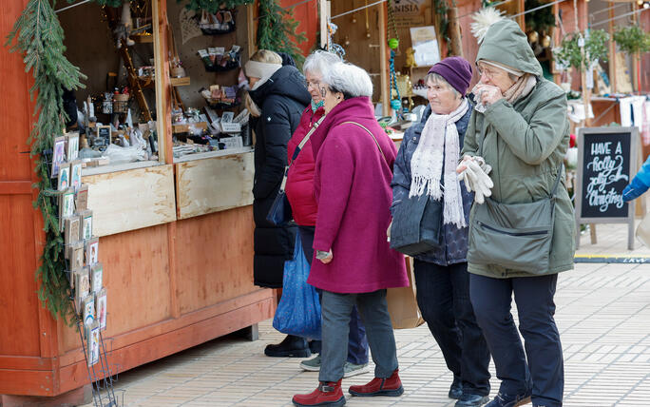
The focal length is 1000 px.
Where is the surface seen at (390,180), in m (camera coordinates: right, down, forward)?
(0.35, -0.13, 5.36)

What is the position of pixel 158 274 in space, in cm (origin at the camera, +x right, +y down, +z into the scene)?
(-102, 44, 614)

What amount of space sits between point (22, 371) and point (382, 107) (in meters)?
5.32

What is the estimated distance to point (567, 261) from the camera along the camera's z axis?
4430 millimetres

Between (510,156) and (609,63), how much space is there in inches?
463

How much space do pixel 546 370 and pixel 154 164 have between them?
110 inches

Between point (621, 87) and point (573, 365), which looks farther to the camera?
point (621, 87)

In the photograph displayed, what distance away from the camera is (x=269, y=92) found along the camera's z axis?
634 centimetres

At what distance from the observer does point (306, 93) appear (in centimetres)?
645

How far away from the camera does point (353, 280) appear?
204 inches

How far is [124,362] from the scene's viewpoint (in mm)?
5805

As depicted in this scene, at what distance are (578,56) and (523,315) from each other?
7608 millimetres

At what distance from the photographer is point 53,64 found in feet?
16.6

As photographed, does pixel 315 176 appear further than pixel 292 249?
No

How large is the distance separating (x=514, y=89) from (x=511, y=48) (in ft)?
0.63

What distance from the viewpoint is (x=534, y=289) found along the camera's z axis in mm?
4469

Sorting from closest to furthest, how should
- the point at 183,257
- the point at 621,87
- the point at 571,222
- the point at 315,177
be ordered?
the point at 571,222
the point at 315,177
the point at 183,257
the point at 621,87

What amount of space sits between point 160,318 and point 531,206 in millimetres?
2715

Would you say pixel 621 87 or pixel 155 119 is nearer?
pixel 155 119

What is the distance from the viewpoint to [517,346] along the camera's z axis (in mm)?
4730

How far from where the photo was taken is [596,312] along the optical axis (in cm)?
744

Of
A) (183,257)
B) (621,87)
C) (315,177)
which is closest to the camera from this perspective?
(315,177)

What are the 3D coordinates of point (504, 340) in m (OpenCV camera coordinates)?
(0.84, 0.64, 4.67)
